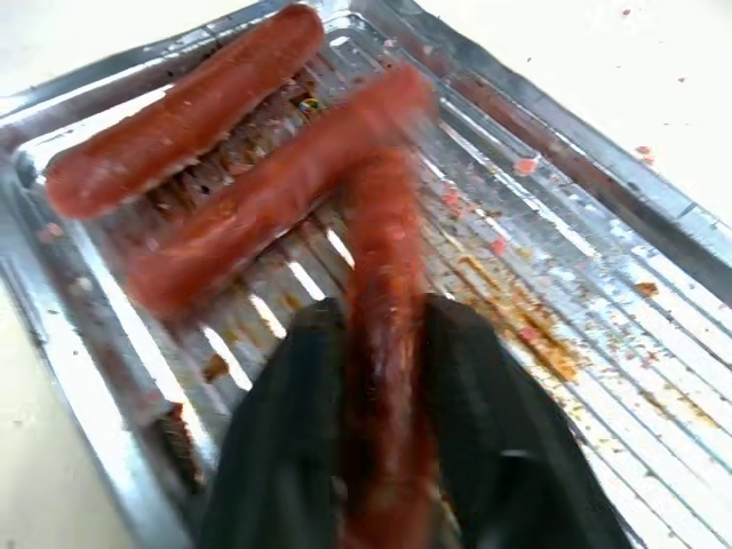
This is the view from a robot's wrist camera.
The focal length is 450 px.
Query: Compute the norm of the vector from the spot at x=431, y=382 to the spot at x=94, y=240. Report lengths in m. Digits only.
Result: 0.100
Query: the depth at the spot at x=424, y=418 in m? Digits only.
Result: 0.082
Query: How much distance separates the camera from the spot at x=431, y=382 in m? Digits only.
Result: 0.083
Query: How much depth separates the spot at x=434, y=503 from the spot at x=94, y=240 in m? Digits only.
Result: 0.042
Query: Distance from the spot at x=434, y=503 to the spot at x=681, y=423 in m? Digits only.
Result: 0.069
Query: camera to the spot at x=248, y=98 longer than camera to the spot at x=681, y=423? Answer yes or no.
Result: Yes.
